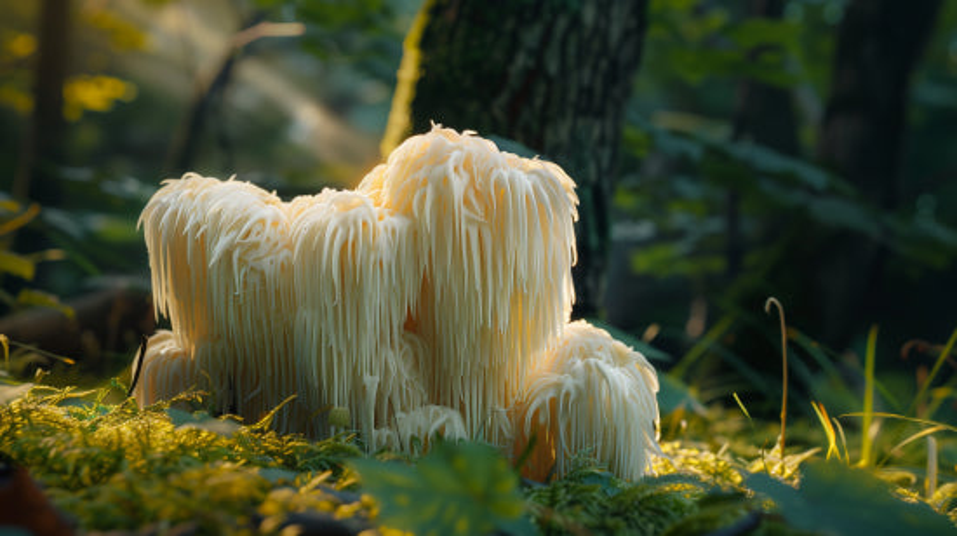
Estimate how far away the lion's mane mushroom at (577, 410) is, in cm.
76.9
